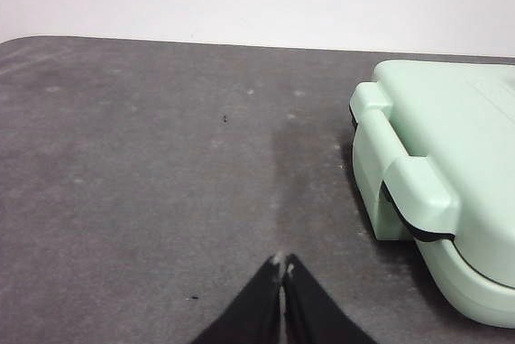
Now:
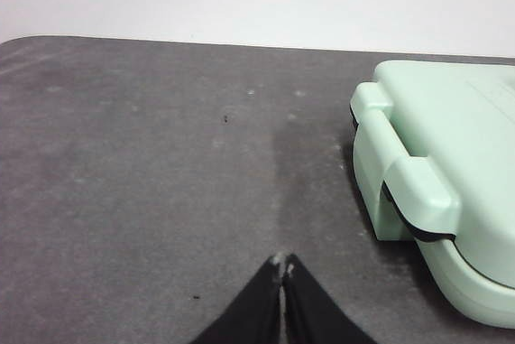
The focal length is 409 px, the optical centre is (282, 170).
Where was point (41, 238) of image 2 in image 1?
[39, 239]
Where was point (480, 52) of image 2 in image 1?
[480, 52]
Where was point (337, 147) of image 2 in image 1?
[337, 147]
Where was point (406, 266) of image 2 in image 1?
[405, 266]
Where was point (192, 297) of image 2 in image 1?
[191, 297]
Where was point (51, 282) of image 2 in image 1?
[49, 282]
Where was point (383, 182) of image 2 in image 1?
[383, 182]
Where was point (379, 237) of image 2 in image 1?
[378, 237]
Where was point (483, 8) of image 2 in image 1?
[483, 8]
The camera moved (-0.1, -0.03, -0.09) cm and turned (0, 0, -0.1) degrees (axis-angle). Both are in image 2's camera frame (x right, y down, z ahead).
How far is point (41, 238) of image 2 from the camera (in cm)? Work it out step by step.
Same point in image 1: (39, 239)
Lens distortion: small
With the camera's turn undone = (39, 239) rotated by (0, 0, 0.1) degrees = (39, 239)
Parallax in x = 39 − 41 = -2 px, too small to triangulate
Depth by eye ≈ 28.6 cm
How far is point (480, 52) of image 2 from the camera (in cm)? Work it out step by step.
Same point in image 1: (480, 52)
Lens distortion: small
With the camera's turn undone = (480, 52) rotated by (0, 0, 0.1) degrees = (480, 52)
Parallax in x = 480 − 480 = 0 px, too small to triangulate
Depth by eye ≈ 73.2 cm
